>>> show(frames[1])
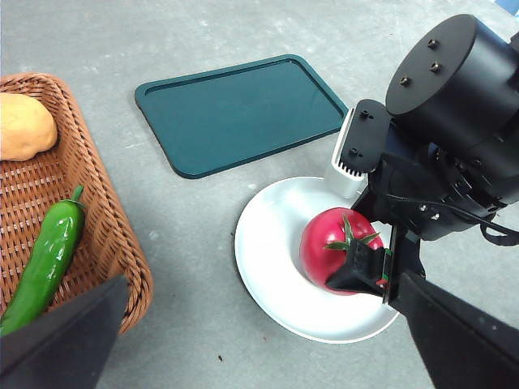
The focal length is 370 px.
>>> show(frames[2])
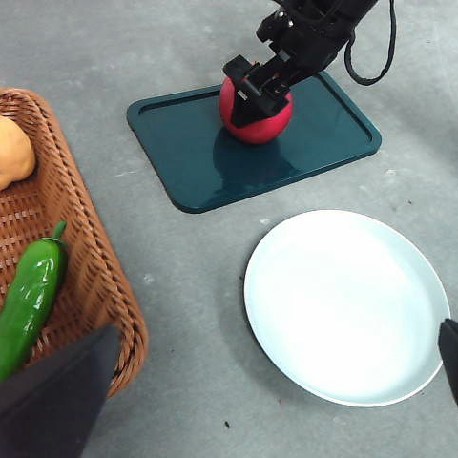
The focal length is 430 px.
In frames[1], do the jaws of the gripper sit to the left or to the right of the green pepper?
right
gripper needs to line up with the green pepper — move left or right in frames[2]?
left
